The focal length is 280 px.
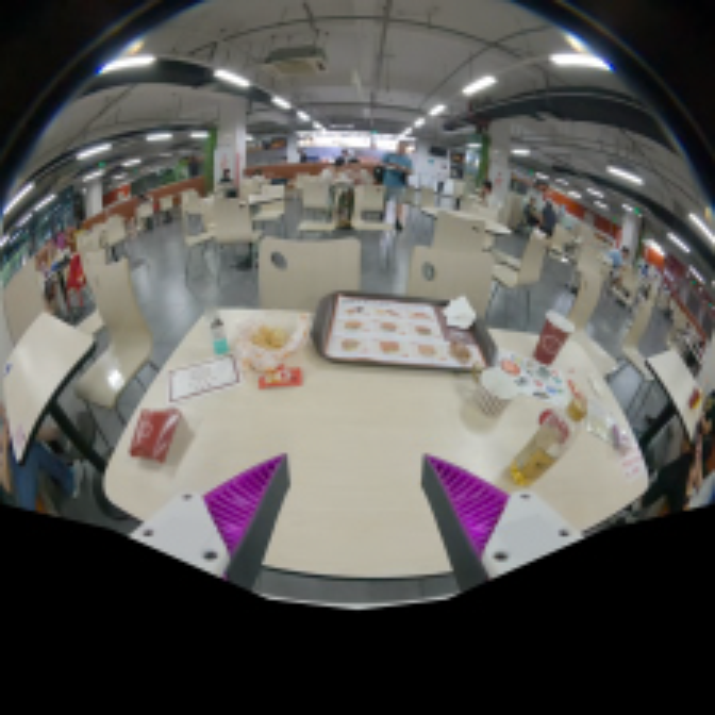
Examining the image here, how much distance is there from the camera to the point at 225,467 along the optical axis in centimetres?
36.7

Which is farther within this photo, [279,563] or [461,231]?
[461,231]

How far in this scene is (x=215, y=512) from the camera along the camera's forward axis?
8.2 cm

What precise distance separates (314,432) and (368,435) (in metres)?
0.089

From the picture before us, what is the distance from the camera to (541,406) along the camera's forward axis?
0.508 meters

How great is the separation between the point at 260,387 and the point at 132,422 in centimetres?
28.2

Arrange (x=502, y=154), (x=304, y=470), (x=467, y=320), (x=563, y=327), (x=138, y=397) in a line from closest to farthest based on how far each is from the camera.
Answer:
1. (x=304, y=470)
2. (x=563, y=327)
3. (x=467, y=320)
4. (x=138, y=397)
5. (x=502, y=154)

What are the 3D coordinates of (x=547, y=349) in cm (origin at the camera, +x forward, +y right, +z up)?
(60.0, 48.5, 1.7)

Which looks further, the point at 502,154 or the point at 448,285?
the point at 502,154

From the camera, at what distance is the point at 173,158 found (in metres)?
4.351

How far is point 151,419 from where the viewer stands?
37.2 centimetres

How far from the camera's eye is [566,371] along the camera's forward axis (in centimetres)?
61.1

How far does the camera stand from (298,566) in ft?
0.880

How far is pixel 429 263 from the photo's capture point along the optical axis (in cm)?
89.3

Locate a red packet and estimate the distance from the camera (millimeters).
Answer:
(154, 432), 357 millimeters

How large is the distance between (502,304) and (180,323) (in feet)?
9.877

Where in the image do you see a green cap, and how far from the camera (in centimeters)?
[221, 336], 54.2 centimeters

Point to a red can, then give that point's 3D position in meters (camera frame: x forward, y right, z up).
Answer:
(553, 339), at (0.575, 0.489, 0.040)

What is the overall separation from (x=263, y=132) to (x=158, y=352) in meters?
7.067

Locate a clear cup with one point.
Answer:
[537,451]

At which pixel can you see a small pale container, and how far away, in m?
[489, 391], 0.459 m

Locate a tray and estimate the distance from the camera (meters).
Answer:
(397, 330), 0.669 meters

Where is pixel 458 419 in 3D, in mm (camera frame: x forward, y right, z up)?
(478, 180, -116)
